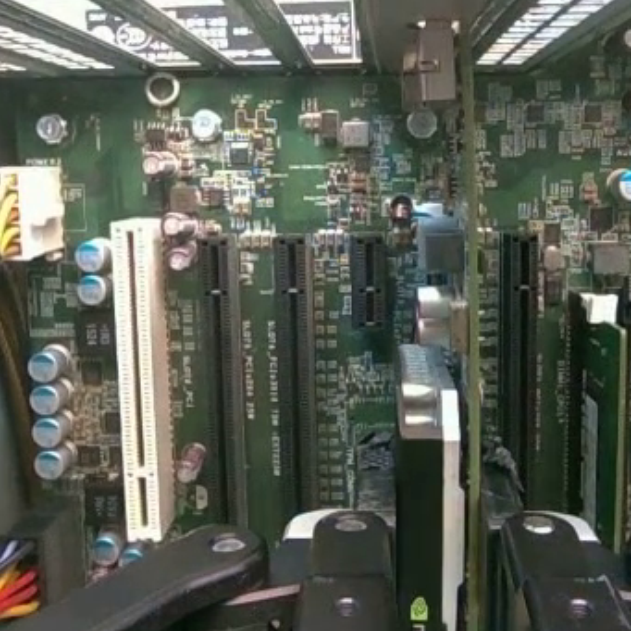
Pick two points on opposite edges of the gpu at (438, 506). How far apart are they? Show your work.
Actual span ≈ 1.3 cm
Edges: (396, 506), (465, 506)
Span in the image = 465 − 396 = 69 px
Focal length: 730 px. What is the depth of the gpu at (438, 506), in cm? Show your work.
Depth = focal length × actual span ÷ span in the image = 730 × 1.3 ÷ 69 = 13.8 cm
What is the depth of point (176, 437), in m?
0.203
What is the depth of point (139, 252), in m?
0.189
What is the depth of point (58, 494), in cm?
20.2
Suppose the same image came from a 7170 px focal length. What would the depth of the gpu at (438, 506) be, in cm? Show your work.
Depth = focal length × actual span ÷ span in the image = 7170 × 1.3 ÷ 69 = 135.1 cm
